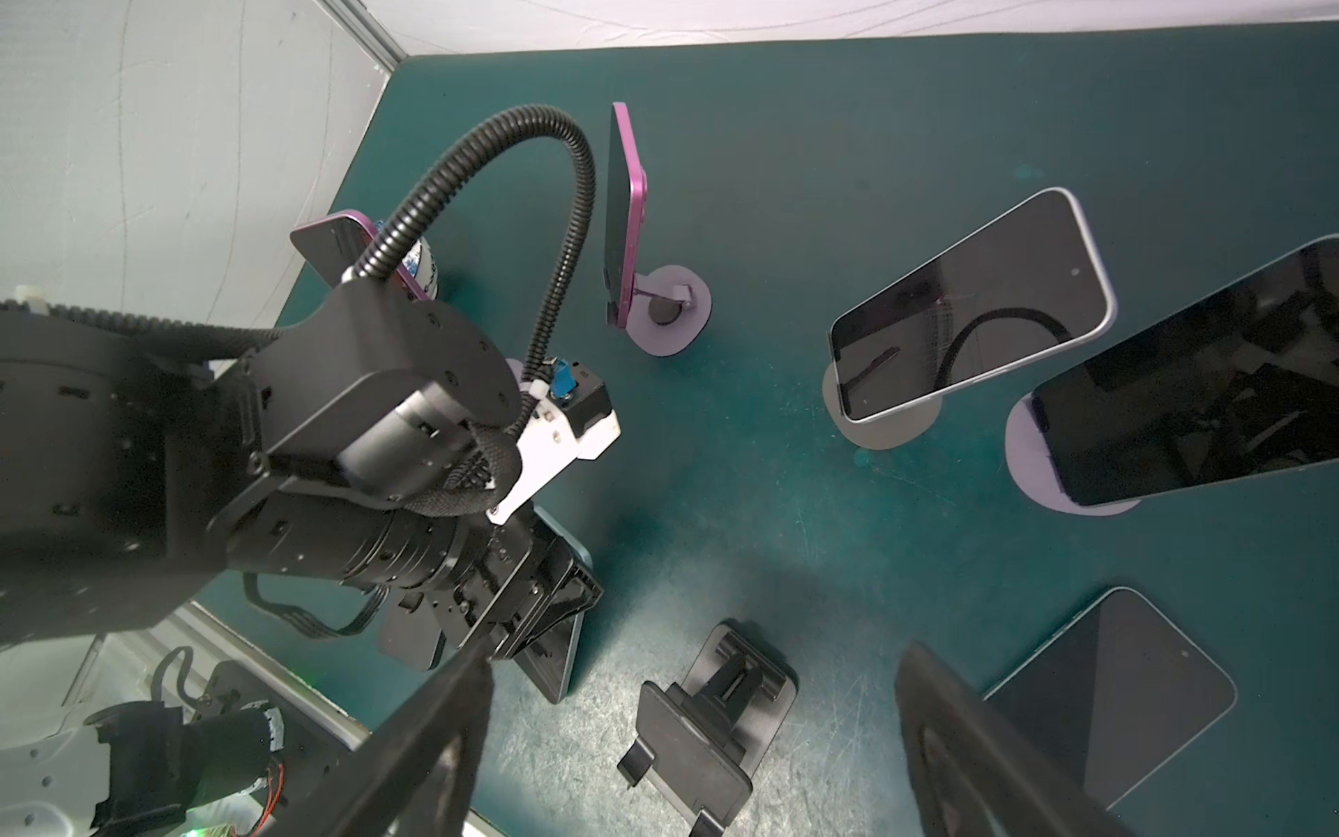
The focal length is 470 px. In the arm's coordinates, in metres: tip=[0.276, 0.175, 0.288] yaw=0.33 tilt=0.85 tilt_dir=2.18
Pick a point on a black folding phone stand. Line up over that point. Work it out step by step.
Black folding phone stand: pixel (708, 725)
Spot straight below the gripper: (802, 612)
Offset right in the image ≈ -0.041 m
Offset up in the image ≈ -0.047 m
Image right, in the arm's axes = (cos(yaw), sin(yaw)) = (cos(0.33), sin(0.33)) = (0.946, 0.324)
Image up, in the arm's axes = (-sin(yaw), cos(yaw)) = (-0.324, 0.946)
Move = offset right × image right + offset up × image up = -0.041 × (0.946, 0.324) + (-0.047) × (-0.324, 0.946) = (-0.024, -0.058) m
New position = tip + move = (0.276, 0.175) + (-0.024, -0.058) = (0.252, 0.117) m
Length of the move = √((-0.024)² + (-0.058)²) = 0.063 m
Lined up before moving (within 0.02 m)? 0.063 ≥ 0.02, so no
